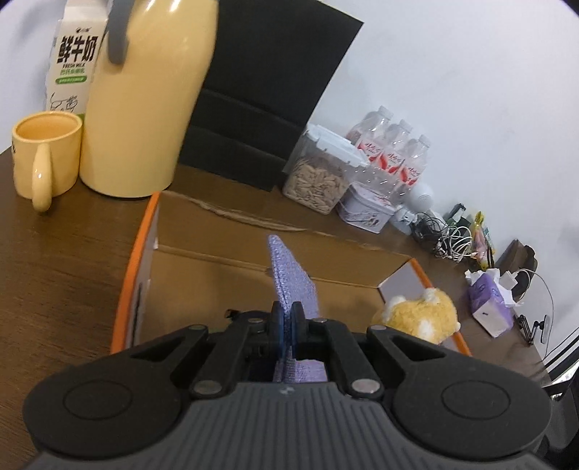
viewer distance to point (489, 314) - 45.1 centimeters.
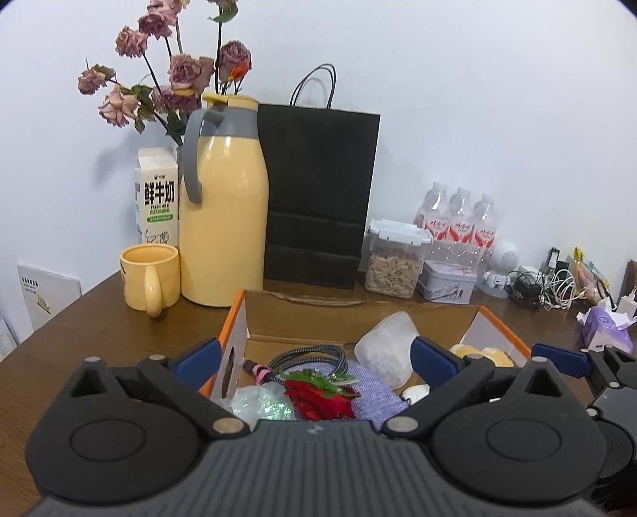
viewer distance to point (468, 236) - 59.1 centimeters.
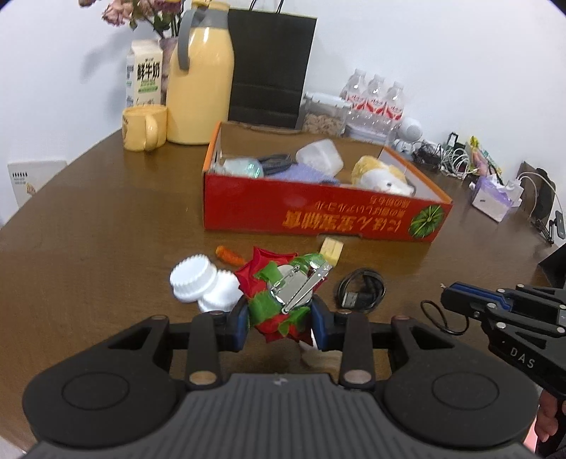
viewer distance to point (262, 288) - 13.7 centimeters.
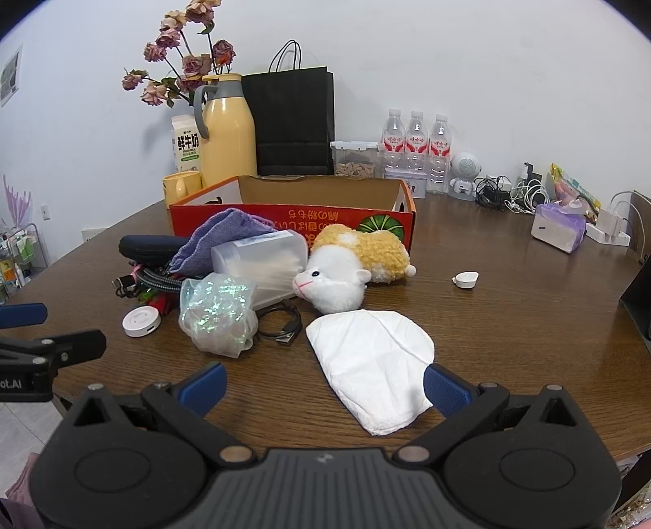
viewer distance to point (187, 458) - 5.1 centimeters.
